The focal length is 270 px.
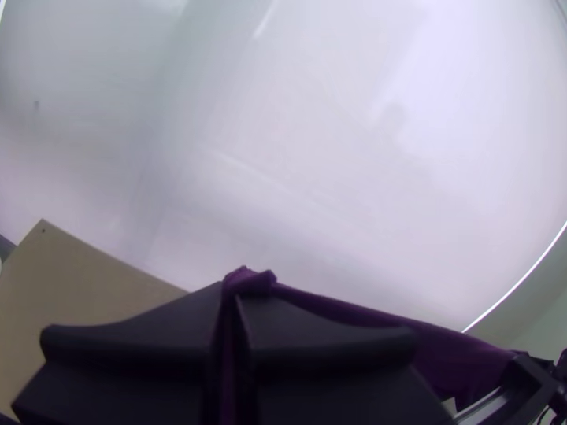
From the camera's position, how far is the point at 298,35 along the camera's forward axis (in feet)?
1.204

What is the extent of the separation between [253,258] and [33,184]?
0.591 metres

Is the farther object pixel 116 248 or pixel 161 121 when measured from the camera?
pixel 116 248

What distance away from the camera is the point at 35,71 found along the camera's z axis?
0.328 meters

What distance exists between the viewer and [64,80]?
13.97 inches

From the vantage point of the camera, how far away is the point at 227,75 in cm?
39.6

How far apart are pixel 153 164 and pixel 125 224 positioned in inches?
6.86

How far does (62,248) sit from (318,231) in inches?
20.33

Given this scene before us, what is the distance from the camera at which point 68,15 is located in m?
0.285

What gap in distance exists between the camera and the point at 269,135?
0.457 metres

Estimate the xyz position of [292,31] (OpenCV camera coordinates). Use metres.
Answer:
(0.029, -0.285, 0.362)

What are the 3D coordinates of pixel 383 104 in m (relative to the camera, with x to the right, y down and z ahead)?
(0.185, -0.188, 0.433)

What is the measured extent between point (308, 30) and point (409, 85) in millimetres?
200

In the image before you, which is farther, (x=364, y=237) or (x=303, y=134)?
(x=364, y=237)

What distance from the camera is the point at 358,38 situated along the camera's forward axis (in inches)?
14.62

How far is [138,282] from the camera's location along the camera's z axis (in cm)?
44.1

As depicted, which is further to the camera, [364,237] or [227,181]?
[364,237]

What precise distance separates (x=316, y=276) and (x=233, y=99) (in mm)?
438

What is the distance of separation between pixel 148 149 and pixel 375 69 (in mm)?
434

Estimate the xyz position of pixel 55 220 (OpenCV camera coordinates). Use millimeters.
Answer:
(-576, 19, 515)

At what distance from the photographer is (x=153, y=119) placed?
0.423 metres
